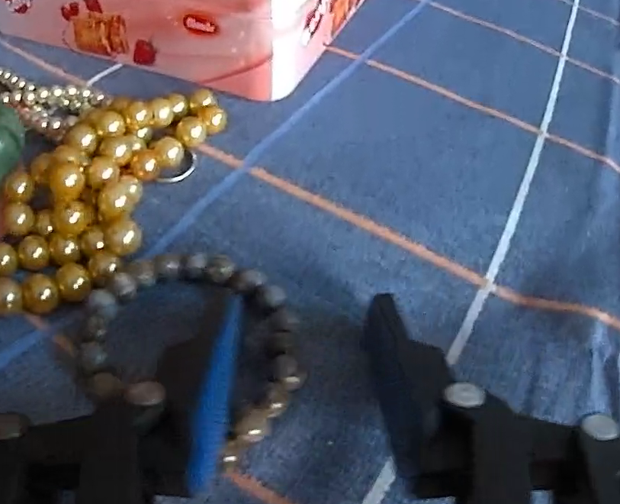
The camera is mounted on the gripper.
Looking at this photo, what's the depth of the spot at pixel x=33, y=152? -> 15.6 cm.
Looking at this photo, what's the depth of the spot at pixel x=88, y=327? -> 11.5 cm.
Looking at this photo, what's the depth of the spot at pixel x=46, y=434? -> 6.8 cm.
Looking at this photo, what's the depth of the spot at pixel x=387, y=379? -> 9.6 cm.
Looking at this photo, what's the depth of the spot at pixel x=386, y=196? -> 16.0 cm.
